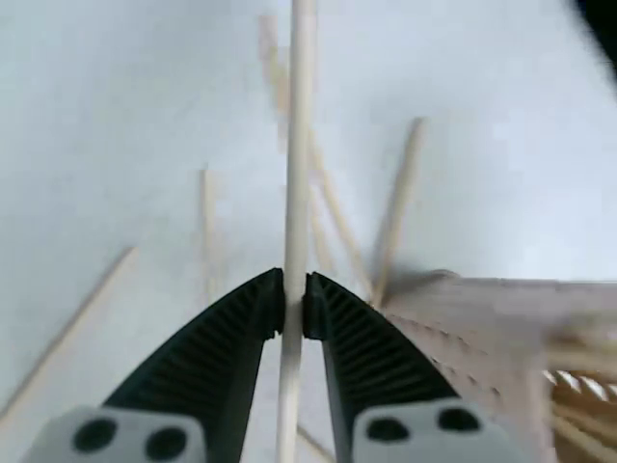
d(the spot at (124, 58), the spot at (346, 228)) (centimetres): 17.3
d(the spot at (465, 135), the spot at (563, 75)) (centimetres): 9.5
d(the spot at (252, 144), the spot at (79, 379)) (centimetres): 17.0
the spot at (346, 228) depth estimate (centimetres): 28.7
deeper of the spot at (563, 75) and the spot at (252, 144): spot at (563, 75)
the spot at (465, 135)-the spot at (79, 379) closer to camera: spot at (79, 379)
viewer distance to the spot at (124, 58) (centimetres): 26.9
